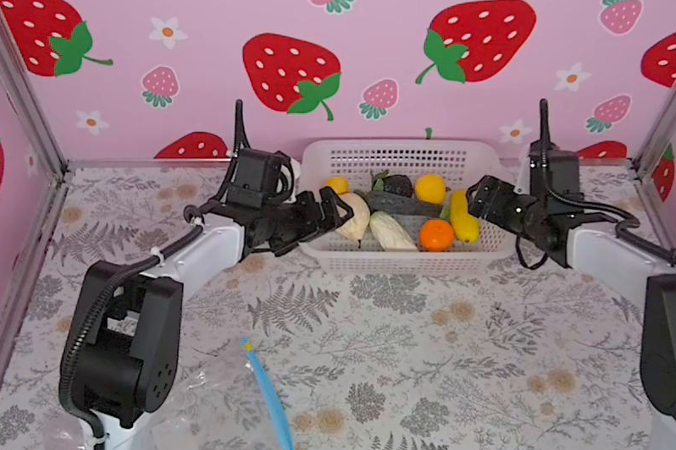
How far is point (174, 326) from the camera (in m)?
0.587
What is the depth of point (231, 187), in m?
0.825
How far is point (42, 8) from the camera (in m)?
1.011
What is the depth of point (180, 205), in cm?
118.0
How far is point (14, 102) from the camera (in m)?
1.117
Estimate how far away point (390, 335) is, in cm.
100.3
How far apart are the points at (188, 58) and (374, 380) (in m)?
0.636
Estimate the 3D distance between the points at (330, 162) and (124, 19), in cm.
43.1
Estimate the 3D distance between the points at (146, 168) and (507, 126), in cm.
71.9
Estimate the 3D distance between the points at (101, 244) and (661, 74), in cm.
106.0
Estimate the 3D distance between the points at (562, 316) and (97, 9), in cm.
91.8
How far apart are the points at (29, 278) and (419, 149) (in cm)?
74.2
